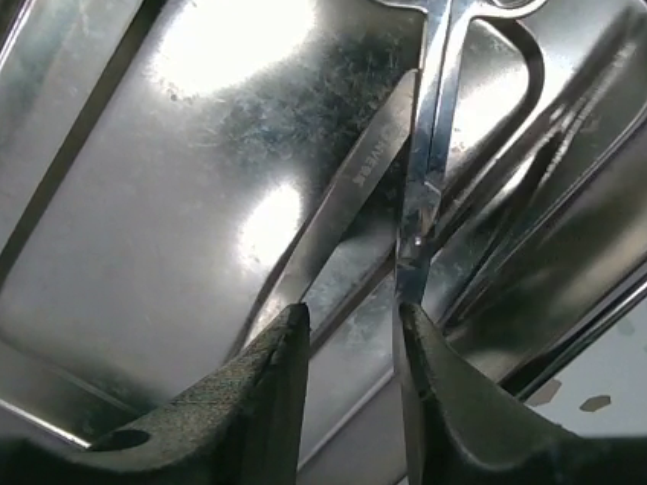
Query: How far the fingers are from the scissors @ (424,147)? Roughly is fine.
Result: 2 in
